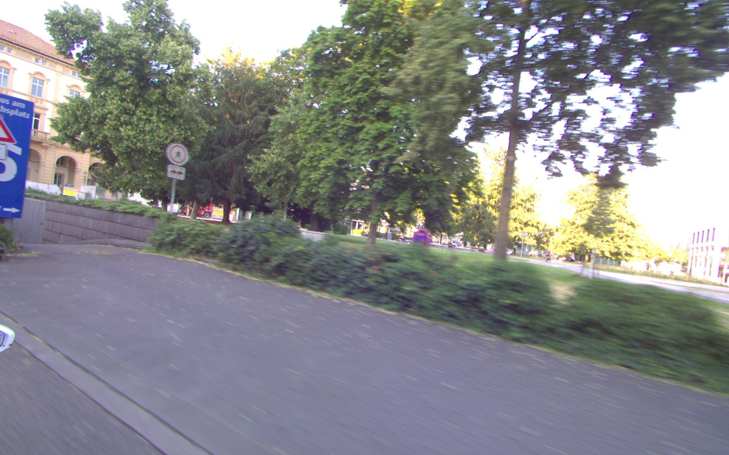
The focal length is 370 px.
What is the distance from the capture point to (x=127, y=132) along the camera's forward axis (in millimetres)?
19140

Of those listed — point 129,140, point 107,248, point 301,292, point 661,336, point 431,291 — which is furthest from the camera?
point 129,140

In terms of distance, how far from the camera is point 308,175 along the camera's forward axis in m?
20.5

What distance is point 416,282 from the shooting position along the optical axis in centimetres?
663

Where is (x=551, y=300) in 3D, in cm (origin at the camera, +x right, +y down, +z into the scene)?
(287, 95, 580)

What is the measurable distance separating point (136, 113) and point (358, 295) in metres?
19.1

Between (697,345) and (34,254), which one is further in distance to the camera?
(34,254)

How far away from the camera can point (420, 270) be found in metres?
6.65

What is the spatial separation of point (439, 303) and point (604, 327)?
2375 millimetres

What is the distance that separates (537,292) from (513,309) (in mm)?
454

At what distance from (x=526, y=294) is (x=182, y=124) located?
2255 cm

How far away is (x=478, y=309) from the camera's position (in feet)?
20.1

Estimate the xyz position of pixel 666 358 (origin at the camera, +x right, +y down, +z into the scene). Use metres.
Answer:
(3.88, 1.50, 4.84)

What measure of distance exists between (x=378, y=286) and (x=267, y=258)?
9.72 ft

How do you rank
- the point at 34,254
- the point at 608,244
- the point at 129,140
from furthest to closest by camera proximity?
1. the point at 608,244
2. the point at 129,140
3. the point at 34,254

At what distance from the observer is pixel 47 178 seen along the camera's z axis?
48.2m

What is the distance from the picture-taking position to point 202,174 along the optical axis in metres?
29.1

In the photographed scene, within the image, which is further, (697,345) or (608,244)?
(608,244)

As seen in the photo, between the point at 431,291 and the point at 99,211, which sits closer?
the point at 431,291

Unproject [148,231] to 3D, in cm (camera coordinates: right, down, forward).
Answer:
(-691, -17, 1189)

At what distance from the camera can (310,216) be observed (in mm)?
40425

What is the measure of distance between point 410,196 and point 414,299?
413 inches

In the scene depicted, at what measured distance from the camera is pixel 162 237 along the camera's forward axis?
10.8 meters
